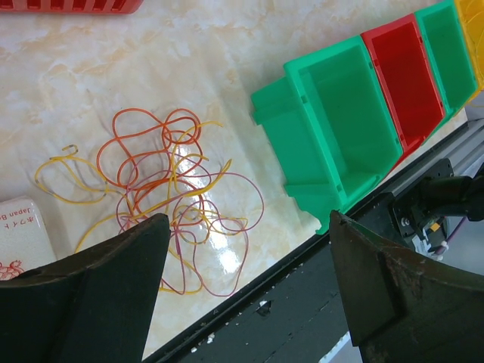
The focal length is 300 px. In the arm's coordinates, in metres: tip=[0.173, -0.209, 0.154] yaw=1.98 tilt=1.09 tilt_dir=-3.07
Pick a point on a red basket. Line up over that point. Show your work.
Red basket: pixel (395, 45)
Where the gripper would land: (166, 218)
Gap right in the image ≈ 0.284 m
Gap up in the image ≈ 0.229 m
Image right, in the arm's axes = (cos(yaw), sin(yaw)) = (cos(1.98), sin(1.98)) = (-0.398, 0.917)
Image up, in the arm's axes = (-sin(yaw), cos(yaw)) = (-0.917, -0.398)
Move = gap right × image right + gap up × image up = 0.284 × (-0.398, 0.917) + 0.229 × (-0.917, -0.398) = (-0.323, 0.169) m
New position = tip + move = (0.173, -0.209) + (-0.323, 0.169) = (-0.150, -0.040) m
Distance to move = √((-0.323)² + 0.169²) = 0.365 m
Already lined up (within 0.02 m)? 0.365 ≥ 0.02, so no
